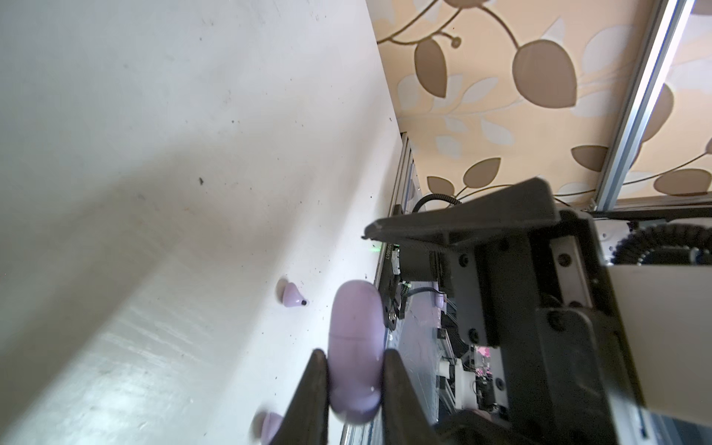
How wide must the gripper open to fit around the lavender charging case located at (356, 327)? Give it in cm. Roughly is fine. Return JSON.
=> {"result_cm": 2}
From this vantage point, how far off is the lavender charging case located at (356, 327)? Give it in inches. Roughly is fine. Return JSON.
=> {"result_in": 3}
